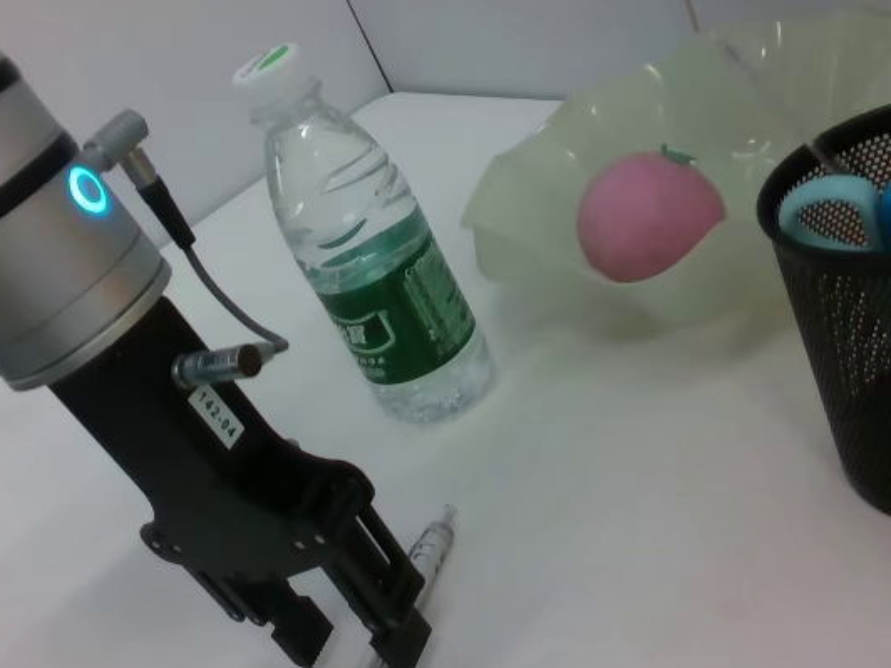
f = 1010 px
In this image, the depth of the translucent fruit plate is roughly 53 cm.
The camera is separated from the pen by 40 cm.
Side to side, the width of the bottle is about 6 cm.
The picture puts the pink peach at a depth of 44 cm.
Measured end to end, the bottle is approximately 18 cm.
